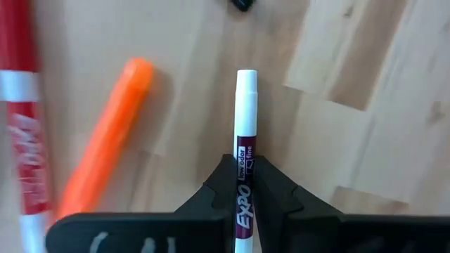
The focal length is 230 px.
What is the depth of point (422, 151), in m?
0.113
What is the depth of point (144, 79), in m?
0.091
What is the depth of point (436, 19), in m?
0.102
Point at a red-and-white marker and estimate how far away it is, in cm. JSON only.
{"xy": [19, 76], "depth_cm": 8.5}
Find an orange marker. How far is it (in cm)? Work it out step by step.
Location: (86, 185)
Opposite edges: (92, 135), (121, 149)
Apparent size = √((121 − 92)² + (149 − 135)²) = 32 px
True size ≈ 1.3 cm
Distance = focal length × true size ÷ apparent size = 230 × 1.3 ÷ 32 = 9.3 cm
